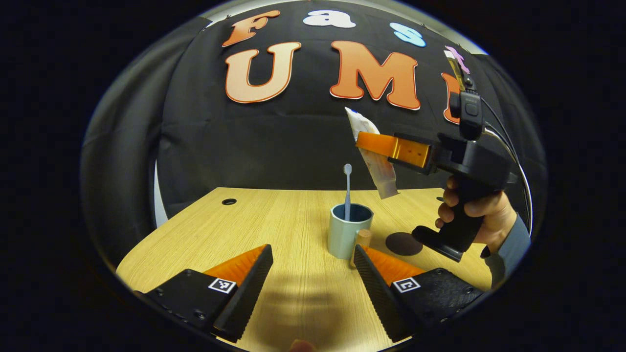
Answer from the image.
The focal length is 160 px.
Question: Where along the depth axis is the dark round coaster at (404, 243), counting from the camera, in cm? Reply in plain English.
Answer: I'd say 30.0cm.

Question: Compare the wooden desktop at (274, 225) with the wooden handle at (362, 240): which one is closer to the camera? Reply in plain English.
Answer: Going with the wooden handle.

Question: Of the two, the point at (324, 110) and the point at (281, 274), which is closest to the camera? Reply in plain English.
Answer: The point at (281, 274) is closer to the camera.

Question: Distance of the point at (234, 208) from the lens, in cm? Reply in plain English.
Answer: Its depth is about 47.3cm.

